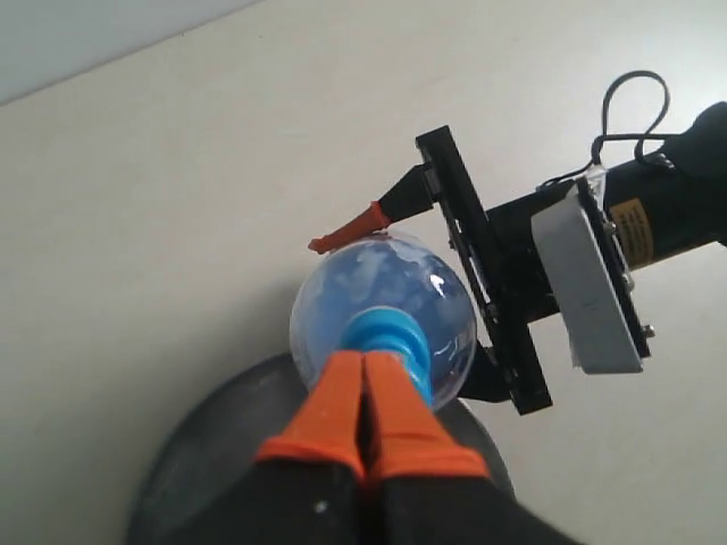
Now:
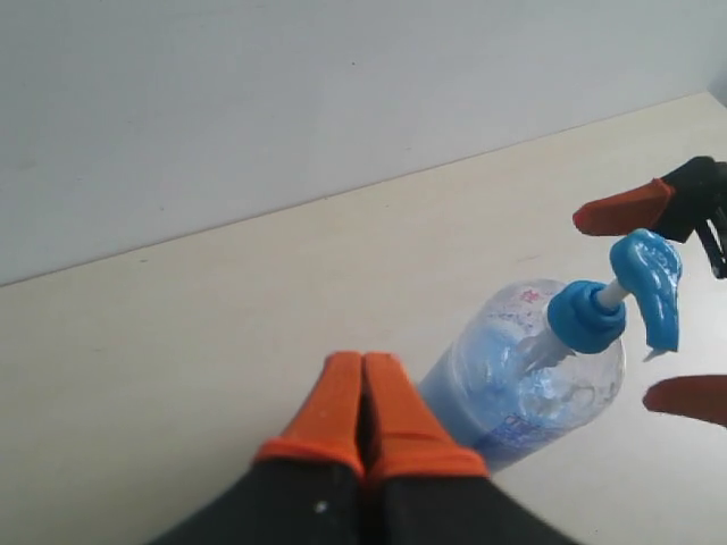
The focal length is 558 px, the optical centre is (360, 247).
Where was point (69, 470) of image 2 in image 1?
out of view
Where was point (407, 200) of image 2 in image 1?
[288, 28]
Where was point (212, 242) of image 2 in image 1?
[50, 107]
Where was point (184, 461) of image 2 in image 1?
[66, 363]
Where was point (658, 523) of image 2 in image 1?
[559, 339]
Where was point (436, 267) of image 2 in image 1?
[329, 108]
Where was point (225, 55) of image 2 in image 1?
out of view
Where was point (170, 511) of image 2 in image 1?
[61, 415]
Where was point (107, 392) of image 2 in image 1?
out of view
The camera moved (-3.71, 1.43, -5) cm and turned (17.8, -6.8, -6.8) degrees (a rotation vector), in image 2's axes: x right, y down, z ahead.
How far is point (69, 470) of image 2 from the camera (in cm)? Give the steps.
Match in image 1: out of view, so can't triangulate
Estimated depth ≈ 38.1 cm
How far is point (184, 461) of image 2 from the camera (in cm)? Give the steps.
Match in image 1: (66, 363)
Lens distortion: small
Without the rotation = (66, 363) rotated by (-17.8, 6.8, 6.8) degrees = (97, 514)
Parallax in x = 97 - 184 = -87 px
Pixels from centre = 97 - 360 = -263 px
Depth = (focal length * move right - pixels from centre * move ahead) / parallax = (558 * (-3.71) - (-263) * (-5)) / (-87) = (-2070.18 - 1315) / (-87) = -3385.18 / (-87) = 38.9 cm
